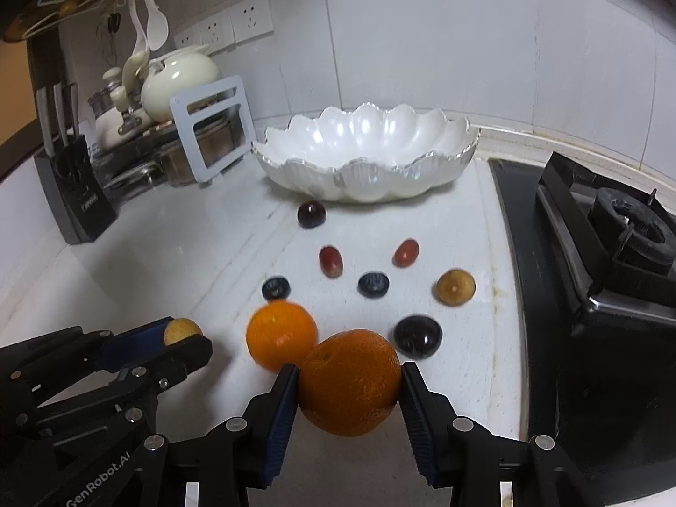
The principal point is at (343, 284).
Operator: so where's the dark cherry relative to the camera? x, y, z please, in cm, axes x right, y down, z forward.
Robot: -3.7, -7.5, 27.4
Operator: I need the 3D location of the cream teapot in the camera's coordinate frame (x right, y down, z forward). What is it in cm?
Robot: -28.5, -35.5, 32.5
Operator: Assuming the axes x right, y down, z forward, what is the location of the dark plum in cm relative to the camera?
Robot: 4.0, 2.6, 16.2
